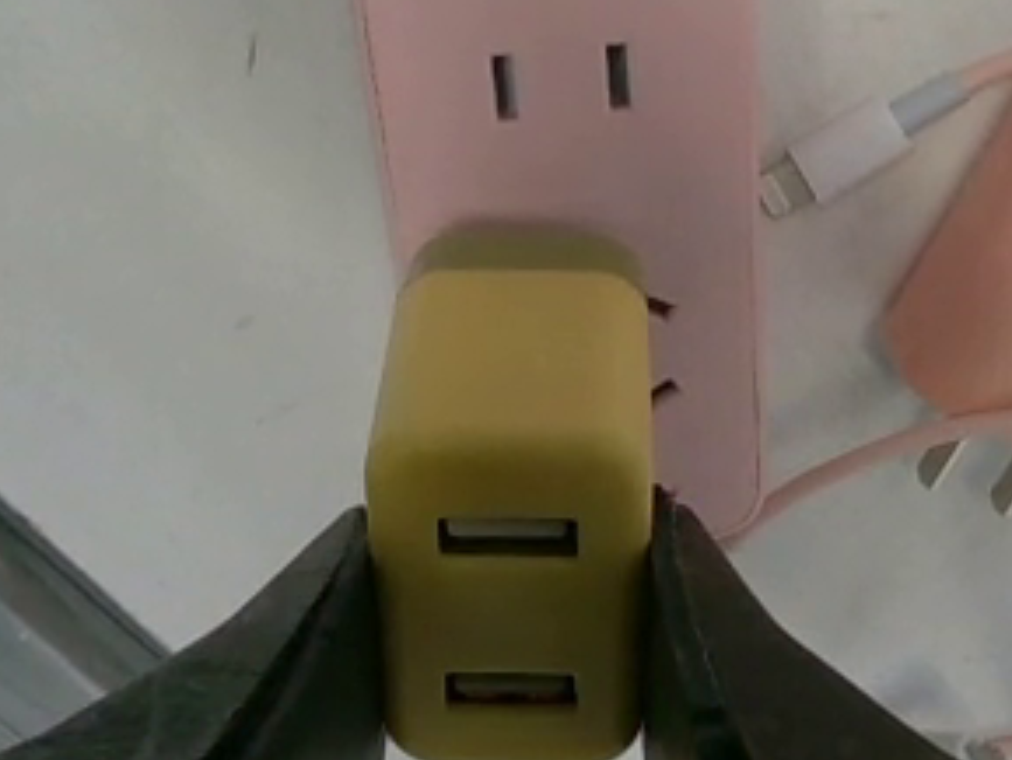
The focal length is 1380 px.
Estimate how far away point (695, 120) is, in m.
0.155
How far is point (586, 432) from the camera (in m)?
0.125
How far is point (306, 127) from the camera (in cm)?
18.3
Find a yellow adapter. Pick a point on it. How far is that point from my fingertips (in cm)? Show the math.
Where the fingertips would meet: at (514, 535), depth ~ 14.9 cm
Yellow adapter: at (509, 467), depth ~ 12.4 cm
Ahead = object depth - fingertip depth = 12.4 - 14.9 = -2.5 cm
Right of the fingertips ~ 0.0 cm
Down from the fingertips ~ -0.9 cm
Total distance = sqrt(ahead**2 + right**2 + down**2) = sqrt((-2.5)**2 + 0.0**2 + (-0.9)**2) = 2.7 cm
